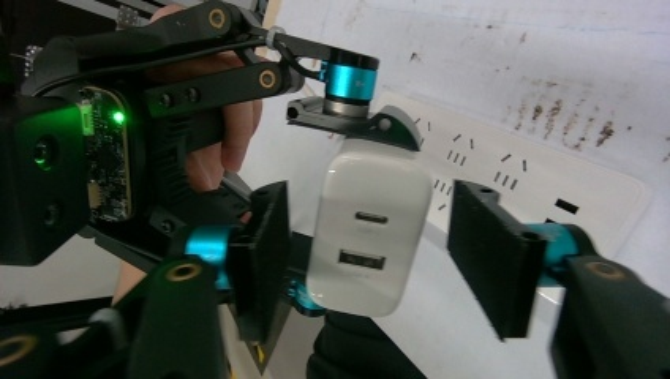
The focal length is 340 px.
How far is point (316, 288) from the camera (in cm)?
12.4
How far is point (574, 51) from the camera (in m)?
0.236
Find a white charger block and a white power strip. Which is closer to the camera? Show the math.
White charger block: at (368, 240), depth ≈ 11.7 cm
White power strip: at (555, 187), depth ≈ 21.4 cm
Compare the depths: 11.7 < 21.4
Answer: white charger block
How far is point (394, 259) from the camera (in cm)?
11.8
